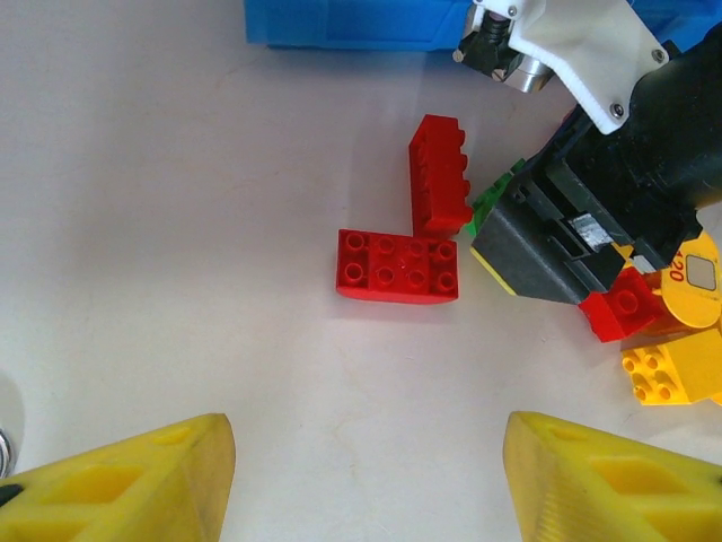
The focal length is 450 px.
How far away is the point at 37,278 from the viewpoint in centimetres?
20.7

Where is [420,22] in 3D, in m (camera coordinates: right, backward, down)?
(0.034, -0.252, -0.142)

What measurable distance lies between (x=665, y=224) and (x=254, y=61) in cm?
23.3

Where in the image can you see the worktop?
[168, 227]

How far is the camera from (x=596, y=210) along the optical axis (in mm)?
164

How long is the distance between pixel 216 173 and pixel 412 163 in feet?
0.37

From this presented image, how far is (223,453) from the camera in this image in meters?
0.09

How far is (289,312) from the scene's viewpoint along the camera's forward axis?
0.740ft

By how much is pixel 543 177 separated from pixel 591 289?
0.05 metres

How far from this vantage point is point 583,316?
258 mm

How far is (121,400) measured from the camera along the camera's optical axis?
199mm

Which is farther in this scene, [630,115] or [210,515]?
[630,115]

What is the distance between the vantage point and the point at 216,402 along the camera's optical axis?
8.11 inches

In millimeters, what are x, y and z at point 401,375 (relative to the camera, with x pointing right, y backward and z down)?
(20, -227, 54)

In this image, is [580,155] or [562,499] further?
[580,155]

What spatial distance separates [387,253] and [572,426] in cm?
14.5

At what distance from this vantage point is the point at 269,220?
23.8 centimetres

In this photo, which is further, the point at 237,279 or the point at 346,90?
the point at 346,90
